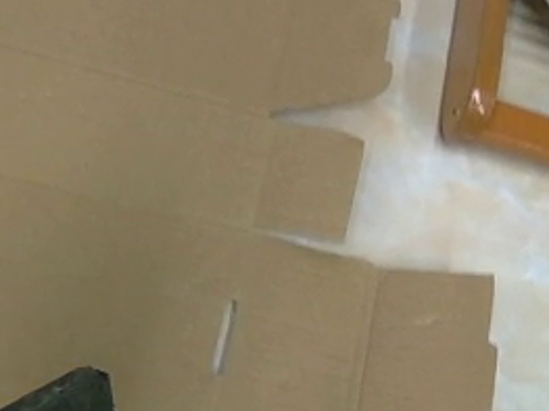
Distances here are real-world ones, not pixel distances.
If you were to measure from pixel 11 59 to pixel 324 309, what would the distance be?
160mm

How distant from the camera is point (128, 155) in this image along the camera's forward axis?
33.5 centimetres

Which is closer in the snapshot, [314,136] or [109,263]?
[109,263]

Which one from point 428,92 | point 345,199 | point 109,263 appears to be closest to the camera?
point 109,263

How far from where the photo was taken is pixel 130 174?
332mm

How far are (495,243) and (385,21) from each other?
0.367 ft

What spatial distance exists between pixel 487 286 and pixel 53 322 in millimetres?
175

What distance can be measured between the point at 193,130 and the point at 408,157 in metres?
0.09

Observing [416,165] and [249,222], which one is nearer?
[249,222]

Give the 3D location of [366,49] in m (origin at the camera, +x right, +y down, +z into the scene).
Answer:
(0.041, -0.069, 0.367)

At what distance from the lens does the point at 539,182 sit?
1.199 feet

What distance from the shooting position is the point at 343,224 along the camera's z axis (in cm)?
34.0

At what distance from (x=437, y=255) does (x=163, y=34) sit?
149mm

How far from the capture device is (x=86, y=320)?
308 millimetres

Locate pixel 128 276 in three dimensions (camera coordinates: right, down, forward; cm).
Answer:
(-5.5, 2.8, 31.7)

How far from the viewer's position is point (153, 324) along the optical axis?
12.27 inches

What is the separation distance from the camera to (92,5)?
1.171 ft

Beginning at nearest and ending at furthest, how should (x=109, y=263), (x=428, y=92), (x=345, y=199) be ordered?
(x=109, y=263) < (x=345, y=199) < (x=428, y=92)

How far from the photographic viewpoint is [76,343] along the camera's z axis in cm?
30.4

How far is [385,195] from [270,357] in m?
0.09

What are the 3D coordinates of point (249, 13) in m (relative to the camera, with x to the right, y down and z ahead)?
(-0.010, -0.084, 0.369)

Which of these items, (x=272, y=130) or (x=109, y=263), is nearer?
(x=109, y=263)

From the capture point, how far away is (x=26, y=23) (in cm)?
34.8
